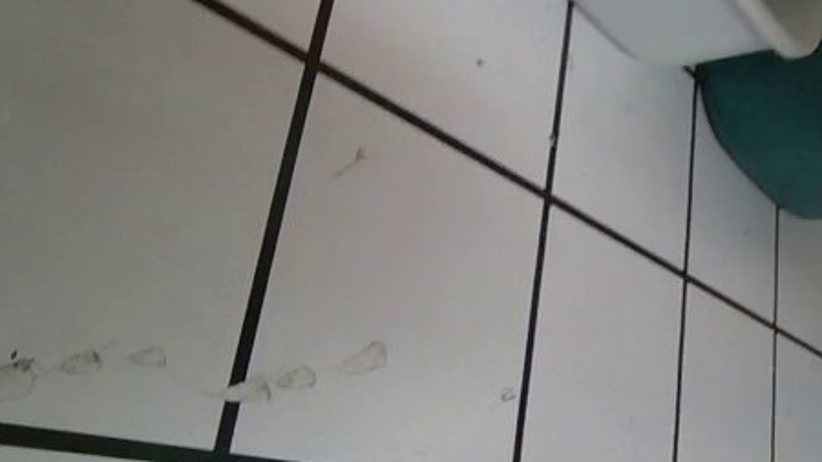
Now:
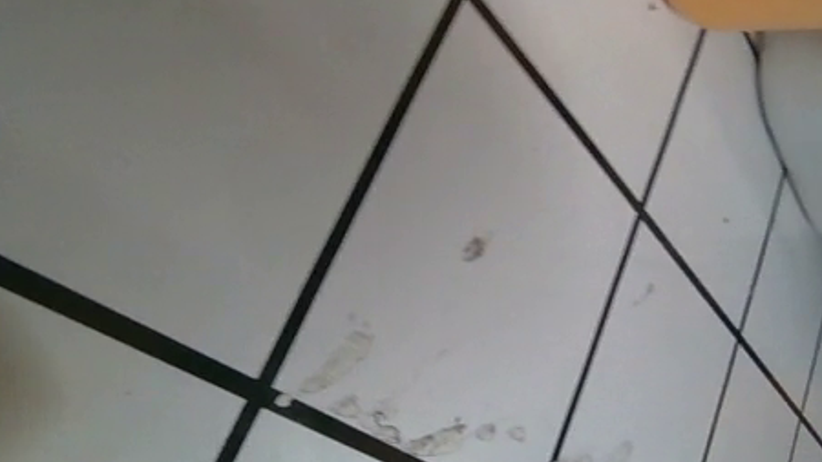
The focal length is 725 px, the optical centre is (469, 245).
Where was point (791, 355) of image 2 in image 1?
[650, 209]
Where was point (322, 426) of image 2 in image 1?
out of view
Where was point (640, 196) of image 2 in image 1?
[305, 44]
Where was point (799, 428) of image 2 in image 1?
[686, 290]
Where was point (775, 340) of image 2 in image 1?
[616, 195]
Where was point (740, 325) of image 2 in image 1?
[546, 184]
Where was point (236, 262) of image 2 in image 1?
out of view
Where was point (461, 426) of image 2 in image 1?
[29, 363]
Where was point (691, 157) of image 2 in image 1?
out of view
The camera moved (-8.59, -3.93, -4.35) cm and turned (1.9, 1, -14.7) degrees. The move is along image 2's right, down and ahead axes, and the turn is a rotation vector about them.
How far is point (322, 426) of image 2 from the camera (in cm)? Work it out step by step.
Match in image 1: out of view, so can't triangulate
Depth by eye ≈ 14.4 cm
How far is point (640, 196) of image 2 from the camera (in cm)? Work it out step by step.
Match in image 1: (305, 44)
Lens distortion: small
With the camera's turn undone = (305, 44) rotated by (-1.9, -1, 14.7) degrees = (346, 32)
Parallax in x = 346 − 640 = -294 px
Pixels from centre = 346 − 469 = -123 px
Depth = (focal length × move right − pixels from centre × move ahead) ÷ parallax = (725 × (-8.59) − (-123) × (-4.35)) ÷ (-294) = (-6227.75 − 535.05) ÷ (-294) = -6762.8 ÷ (-294) = 23.0 cm
